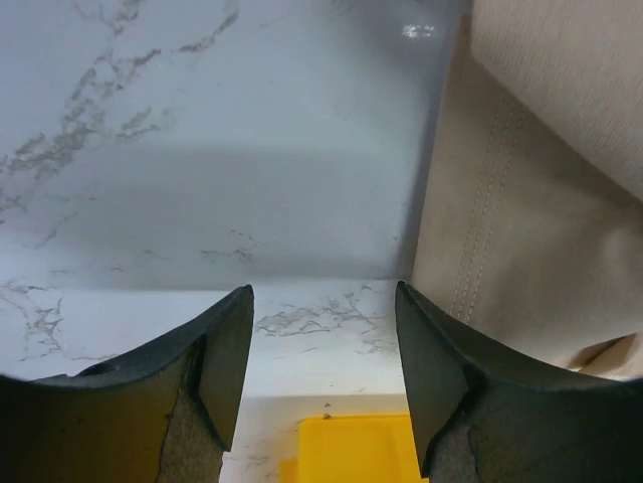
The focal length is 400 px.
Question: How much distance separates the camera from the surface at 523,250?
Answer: About 15.3 centimetres

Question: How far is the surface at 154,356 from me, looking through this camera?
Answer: About 8.2 centimetres

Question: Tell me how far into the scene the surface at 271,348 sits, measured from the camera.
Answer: About 18.5 centimetres

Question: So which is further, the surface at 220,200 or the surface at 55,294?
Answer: The surface at 55,294

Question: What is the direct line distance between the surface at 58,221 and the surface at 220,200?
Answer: About 5.5 centimetres

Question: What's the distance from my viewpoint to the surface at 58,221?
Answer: About 13.0 centimetres

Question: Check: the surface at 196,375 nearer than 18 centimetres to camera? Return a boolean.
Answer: True

